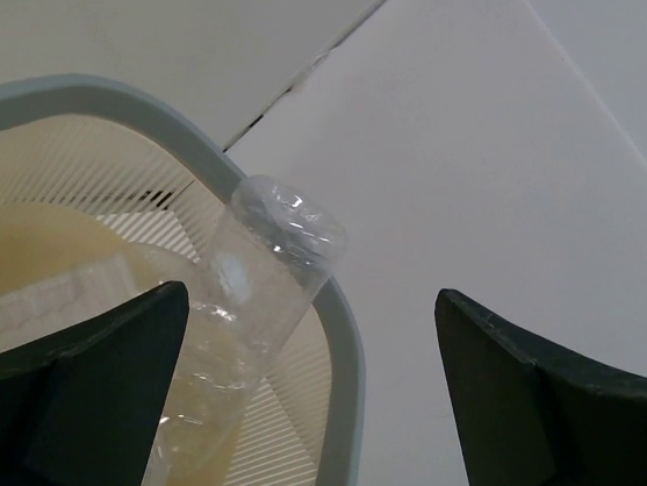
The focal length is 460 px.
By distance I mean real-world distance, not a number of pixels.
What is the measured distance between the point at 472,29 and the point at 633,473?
21.68 inches

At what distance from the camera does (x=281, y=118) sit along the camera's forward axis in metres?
0.646

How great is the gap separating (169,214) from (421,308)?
1.302 feet

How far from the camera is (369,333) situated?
0.612 meters

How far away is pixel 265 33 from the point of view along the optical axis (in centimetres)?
50.6

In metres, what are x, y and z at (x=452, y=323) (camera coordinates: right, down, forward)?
(0.037, 0.023, 0.130)

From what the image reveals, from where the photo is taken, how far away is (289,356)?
328mm

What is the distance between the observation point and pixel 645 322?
1.520 ft

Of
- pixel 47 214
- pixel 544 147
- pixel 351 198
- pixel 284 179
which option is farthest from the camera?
pixel 284 179

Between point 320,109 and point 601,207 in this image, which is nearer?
point 601,207

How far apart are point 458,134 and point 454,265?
0.156 m

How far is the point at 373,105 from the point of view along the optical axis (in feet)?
1.906

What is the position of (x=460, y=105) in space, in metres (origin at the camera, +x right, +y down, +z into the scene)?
(0.160, -0.161, 0.531)

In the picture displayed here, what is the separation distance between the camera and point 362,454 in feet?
2.072

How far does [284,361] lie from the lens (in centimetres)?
32.9

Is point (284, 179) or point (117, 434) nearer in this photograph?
point (117, 434)

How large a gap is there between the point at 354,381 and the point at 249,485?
0.091m
